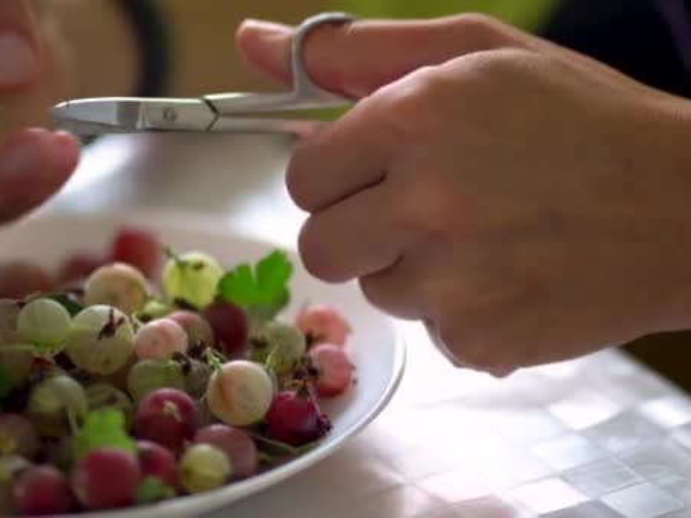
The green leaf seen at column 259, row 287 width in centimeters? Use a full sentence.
A grasp on the green leaf seen at column 259, row 287 requires a jaw opening of about 1.9 cm.
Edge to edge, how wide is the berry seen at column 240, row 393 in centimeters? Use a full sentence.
Side to side, the width of the berry seen at column 240, row 393 is about 1.5 cm.
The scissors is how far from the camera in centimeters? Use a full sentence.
From where the picture was taken, the scissors is about 41.5 cm away.
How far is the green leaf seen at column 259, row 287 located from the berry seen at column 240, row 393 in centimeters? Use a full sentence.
Going straight from the green leaf seen at column 259, row 287 to the berry seen at column 240, row 393 covers 6.1 cm.
